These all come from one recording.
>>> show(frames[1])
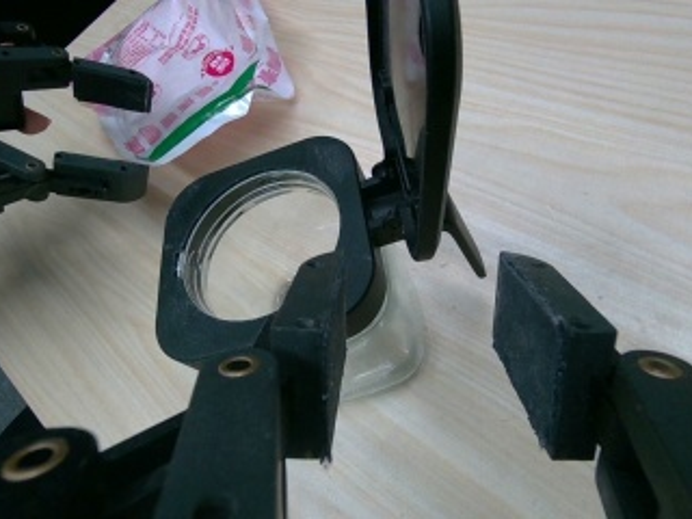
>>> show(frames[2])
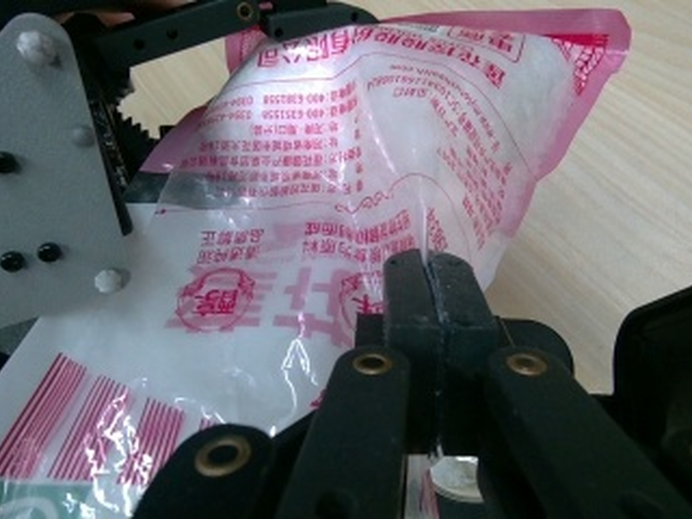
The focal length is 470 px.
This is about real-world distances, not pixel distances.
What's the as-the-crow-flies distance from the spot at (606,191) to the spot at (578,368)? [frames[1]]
Approximately 16.9 cm
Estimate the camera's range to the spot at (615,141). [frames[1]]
Approximately 21.8 cm
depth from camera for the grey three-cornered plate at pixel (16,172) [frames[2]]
Approximately 9.5 cm
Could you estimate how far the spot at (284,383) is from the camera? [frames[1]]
Approximately 7.5 cm
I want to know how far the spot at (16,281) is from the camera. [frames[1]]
Approximately 32.3 cm
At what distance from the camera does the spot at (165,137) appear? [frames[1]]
Approximately 26.4 cm
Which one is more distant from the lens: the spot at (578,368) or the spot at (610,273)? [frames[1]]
The spot at (610,273)
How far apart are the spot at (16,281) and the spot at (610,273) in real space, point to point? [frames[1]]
Approximately 35.3 cm
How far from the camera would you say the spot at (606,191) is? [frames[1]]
Approximately 20.8 cm
